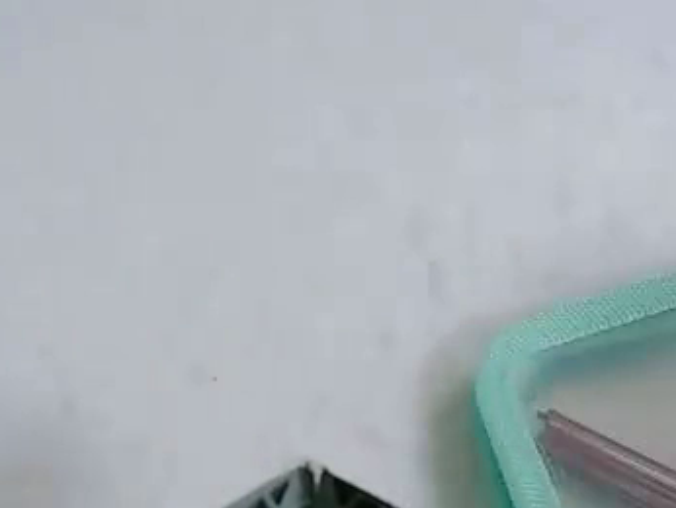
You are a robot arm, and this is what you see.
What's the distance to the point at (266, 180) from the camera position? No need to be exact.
Roughly 0.26 m
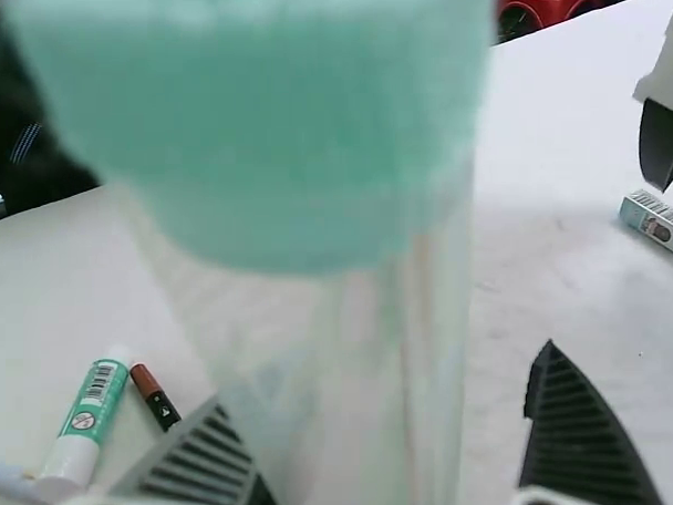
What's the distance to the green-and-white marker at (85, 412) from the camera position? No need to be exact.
Roughly 0.25 m
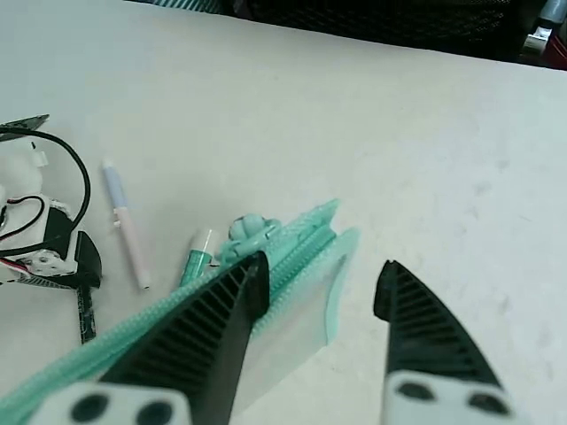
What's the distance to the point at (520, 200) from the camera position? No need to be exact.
Roughly 0.29 m
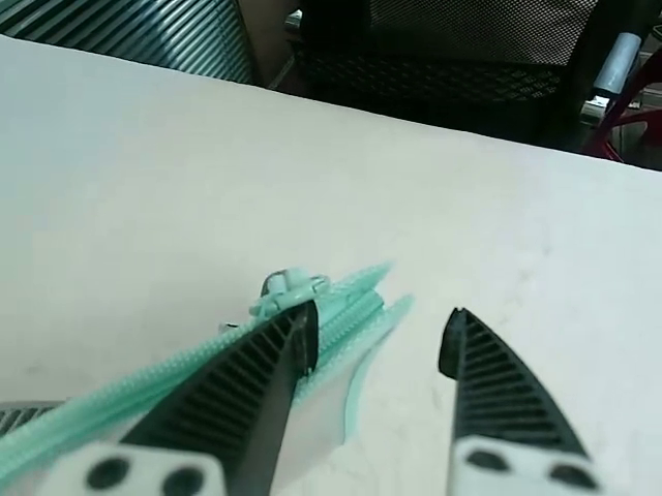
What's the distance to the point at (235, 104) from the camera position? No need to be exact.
Roughly 0.42 m
